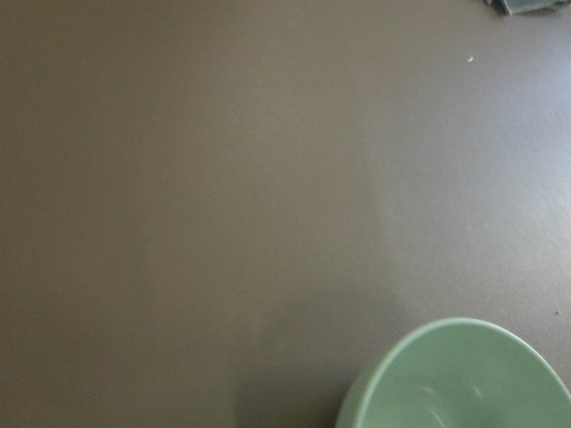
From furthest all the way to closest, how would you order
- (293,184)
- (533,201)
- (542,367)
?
(533,201)
(293,184)
(542,367)

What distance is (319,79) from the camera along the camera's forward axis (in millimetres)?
278

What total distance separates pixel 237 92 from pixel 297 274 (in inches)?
4.55

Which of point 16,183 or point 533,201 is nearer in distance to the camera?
point 16,183

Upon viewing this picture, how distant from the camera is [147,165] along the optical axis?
218 mm

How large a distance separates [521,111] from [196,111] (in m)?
0.27

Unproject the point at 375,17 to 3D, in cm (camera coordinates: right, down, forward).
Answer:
(6.8, -15.2, 31.7)

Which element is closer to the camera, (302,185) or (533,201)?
(302,185)

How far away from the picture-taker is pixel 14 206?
0.19m

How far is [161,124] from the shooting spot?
229 mm

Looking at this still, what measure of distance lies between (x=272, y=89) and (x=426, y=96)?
0.12 metres

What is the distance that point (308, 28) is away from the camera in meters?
0.29

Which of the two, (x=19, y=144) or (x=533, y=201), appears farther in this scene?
(x=533, y=201)

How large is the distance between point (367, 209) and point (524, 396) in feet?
0.41

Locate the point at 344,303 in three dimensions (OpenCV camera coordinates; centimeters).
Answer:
(3.3, 4.9, 23.2)

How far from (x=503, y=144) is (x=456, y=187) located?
0.07m

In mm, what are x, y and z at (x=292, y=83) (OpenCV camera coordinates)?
(4, -86, 269)

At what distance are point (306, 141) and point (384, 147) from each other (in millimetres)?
58

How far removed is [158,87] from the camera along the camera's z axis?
23.5 centimetres

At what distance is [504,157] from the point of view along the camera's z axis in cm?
31.8

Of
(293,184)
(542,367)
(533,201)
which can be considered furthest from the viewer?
(533,201)

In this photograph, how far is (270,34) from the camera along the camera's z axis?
0.28 metres

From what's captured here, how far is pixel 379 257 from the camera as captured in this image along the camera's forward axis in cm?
25.0
